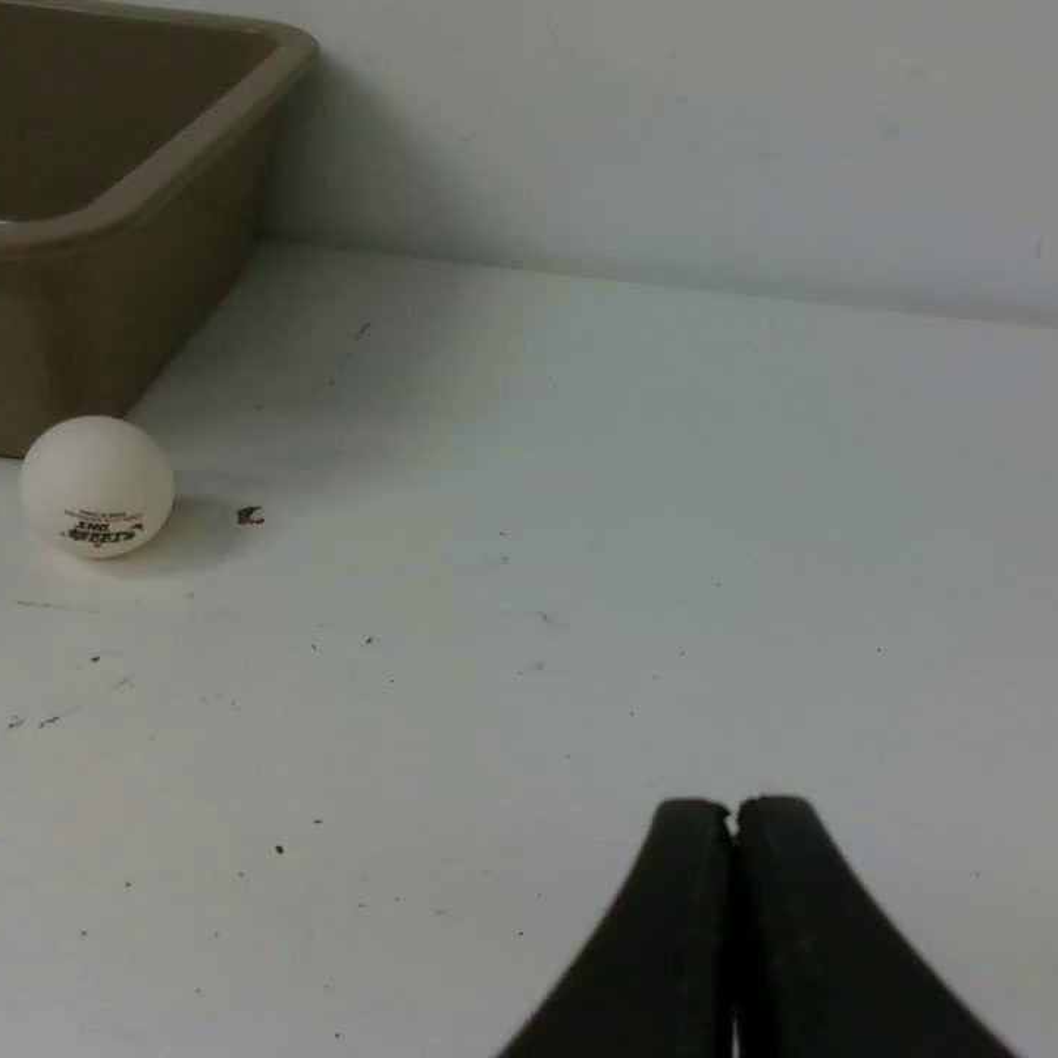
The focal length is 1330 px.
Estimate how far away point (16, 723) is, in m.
0.338
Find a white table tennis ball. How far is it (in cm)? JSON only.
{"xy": [99, 475], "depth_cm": 37.2}
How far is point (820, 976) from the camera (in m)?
0.084
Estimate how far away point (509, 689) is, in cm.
36.5
